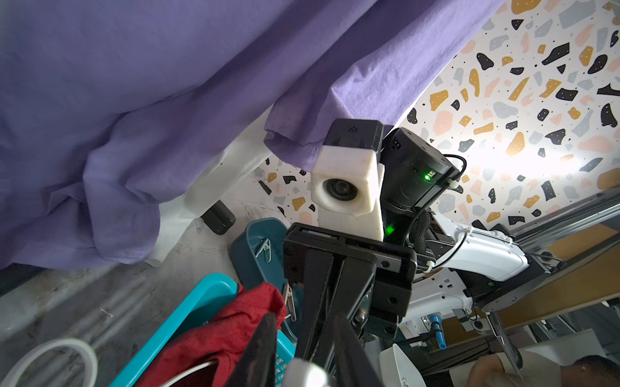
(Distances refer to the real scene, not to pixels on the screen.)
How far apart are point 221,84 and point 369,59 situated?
0.471 ft

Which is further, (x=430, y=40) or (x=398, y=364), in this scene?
(x=398, y=364)

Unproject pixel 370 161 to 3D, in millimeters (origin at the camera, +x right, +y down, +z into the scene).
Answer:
(31, -18, 107)

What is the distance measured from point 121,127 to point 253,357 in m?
0.27

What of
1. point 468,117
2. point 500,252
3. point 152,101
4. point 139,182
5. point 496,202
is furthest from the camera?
point 496,202

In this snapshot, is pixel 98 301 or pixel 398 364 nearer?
pixel 98 301

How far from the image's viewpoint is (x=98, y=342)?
230mm

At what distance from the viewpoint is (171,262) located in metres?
0.34

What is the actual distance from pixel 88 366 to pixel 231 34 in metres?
0.25

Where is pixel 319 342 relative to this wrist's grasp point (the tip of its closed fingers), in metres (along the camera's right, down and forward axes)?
(0.007, 0.023, 0.025)

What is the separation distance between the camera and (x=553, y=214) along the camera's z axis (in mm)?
643

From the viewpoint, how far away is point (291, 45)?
17.5 cm

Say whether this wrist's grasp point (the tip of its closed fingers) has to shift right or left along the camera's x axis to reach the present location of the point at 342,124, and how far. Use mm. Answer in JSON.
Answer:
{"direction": "right", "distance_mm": 21}

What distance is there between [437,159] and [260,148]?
8.69 inches

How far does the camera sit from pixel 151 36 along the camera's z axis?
167 mm

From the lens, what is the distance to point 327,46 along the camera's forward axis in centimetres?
16.8

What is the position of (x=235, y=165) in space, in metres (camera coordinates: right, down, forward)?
(-0.107, -0.050, 0.328)

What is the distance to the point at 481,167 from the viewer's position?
643 millimetres

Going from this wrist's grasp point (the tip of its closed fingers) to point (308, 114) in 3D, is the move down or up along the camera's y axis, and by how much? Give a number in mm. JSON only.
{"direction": "up", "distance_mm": 126}

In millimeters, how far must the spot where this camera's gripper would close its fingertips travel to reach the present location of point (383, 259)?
87

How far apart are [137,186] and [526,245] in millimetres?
948

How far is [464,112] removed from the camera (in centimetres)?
60.4

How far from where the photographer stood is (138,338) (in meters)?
0.26

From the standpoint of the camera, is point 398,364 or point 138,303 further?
point 398,364

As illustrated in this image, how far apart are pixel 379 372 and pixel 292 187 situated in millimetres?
627

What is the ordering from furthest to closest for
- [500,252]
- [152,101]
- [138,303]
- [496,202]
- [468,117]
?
[496,202], [468,117], [500,252], [138,303], [152,101]

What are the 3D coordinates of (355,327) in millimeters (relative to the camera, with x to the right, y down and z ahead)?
(29, 70, 130)
